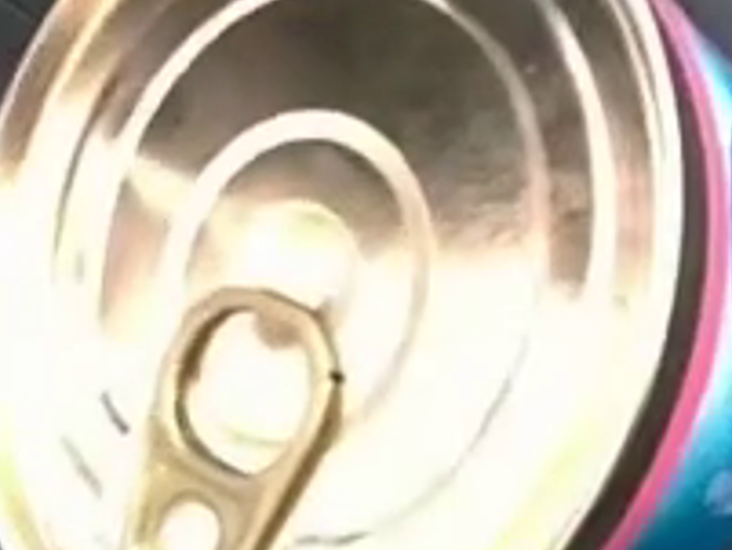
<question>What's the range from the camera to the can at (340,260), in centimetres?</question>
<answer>Approx. 10.7 centimeters</answer>
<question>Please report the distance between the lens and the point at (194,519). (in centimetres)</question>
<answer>Approx. 11.1 centimeters</answer>
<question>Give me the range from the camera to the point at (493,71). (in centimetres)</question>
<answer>Approx. 10.0 centimeters</answer>
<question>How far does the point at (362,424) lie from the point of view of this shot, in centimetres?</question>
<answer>Approx. 10.2 centimeters</answer>
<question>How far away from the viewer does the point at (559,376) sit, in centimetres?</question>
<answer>Approx. 9.1 centimeters</answer>
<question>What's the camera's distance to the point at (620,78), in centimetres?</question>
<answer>Approx. 9.1 centimeters</answer>
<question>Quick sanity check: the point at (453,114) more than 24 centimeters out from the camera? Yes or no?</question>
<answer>No</answer>
